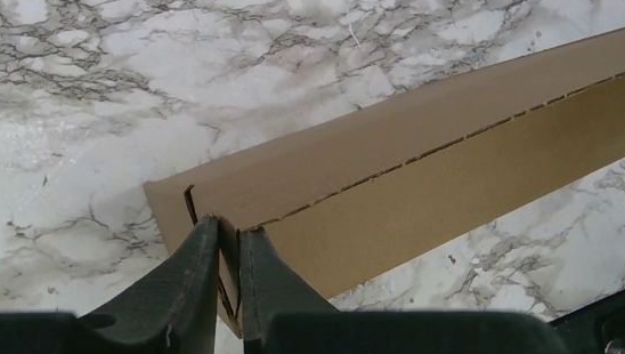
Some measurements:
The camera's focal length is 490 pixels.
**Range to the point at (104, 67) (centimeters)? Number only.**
33.0

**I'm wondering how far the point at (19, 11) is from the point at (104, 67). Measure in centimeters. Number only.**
6.5

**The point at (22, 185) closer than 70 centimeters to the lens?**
yes

